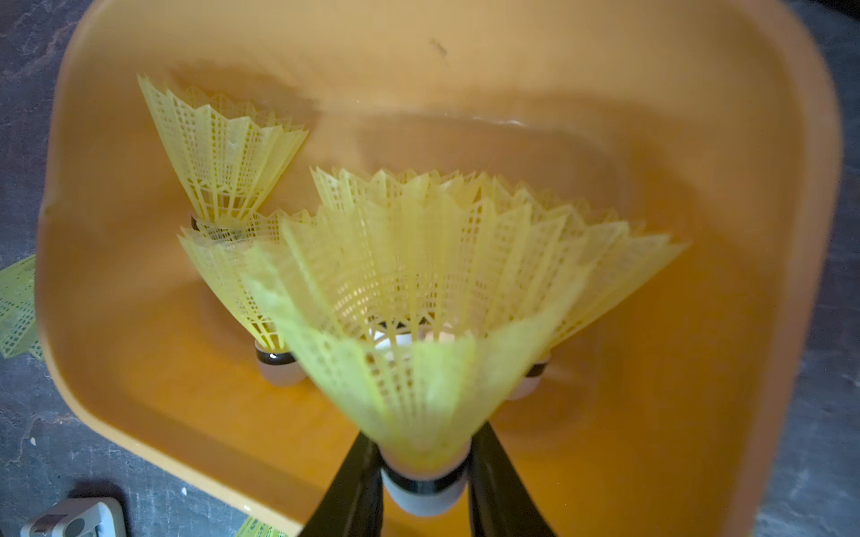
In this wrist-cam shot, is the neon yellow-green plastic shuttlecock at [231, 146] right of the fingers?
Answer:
No
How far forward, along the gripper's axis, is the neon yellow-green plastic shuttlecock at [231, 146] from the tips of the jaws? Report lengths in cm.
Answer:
7.0 centimeters
